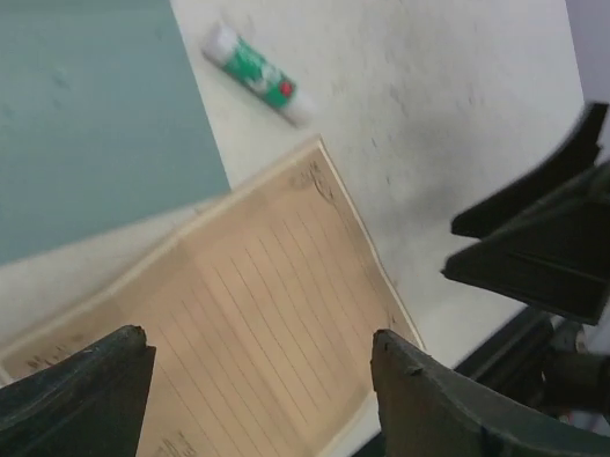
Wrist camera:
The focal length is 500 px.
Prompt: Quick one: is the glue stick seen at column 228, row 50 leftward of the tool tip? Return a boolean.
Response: true

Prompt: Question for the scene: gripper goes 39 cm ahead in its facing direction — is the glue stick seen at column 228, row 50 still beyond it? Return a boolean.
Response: false

